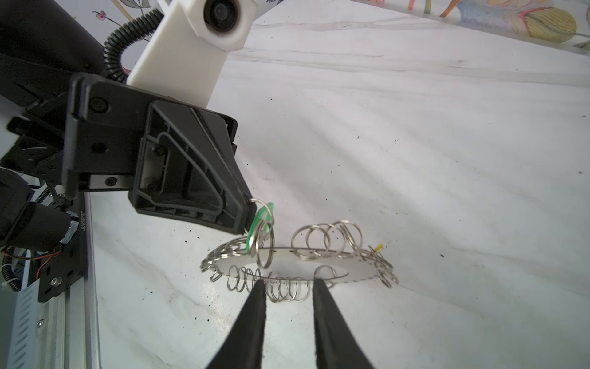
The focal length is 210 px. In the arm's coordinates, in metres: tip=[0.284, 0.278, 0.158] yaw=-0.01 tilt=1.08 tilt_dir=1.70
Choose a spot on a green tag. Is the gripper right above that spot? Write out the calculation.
Green tag: at (263, 213)
Where the gripper would land: (320, 308)
Offset right in the image ≈ -0.008 m
Offset up in the image ≈ 0.033 m
Image right, in the arm's axes = (cos(yaw), sin(yaw)) = (cos(-0.01), sin(-0.01)) = (1.000, -0.010)
Image up, in the arm's axes = (-sin(yaw), cos(yaw)) = (0.010, 1.000)
Move = offset right × image right + offset up × image up = -0.008 × (1.000, -0.010) + 0.033 × (0.010, 1.000) = (-0.008, 0.033) m
Goal = tip + move = (0.284, 0.278) + (-0.008, 0.033) = (0.276, 0.311) m
Length of the move = √((-0.008)² + 0.033²) = 0.034 m
Lined up (within 0.02 m)? 0.034 ≥ 0.02, so no
